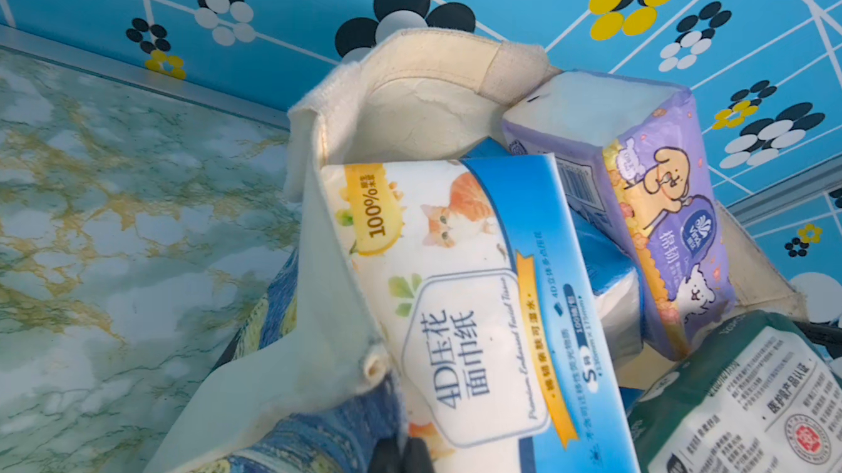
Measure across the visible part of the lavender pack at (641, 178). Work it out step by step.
Physical span ~ 14.4 cm
Opposite edges: (565, 72), (732, 304)
Apparent span = sqrt((732 - 565)**2 + (304 - 72)**2) = 286 px
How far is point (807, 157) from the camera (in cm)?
69.2
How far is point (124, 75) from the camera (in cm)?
40.6
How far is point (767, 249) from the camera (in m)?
0.77
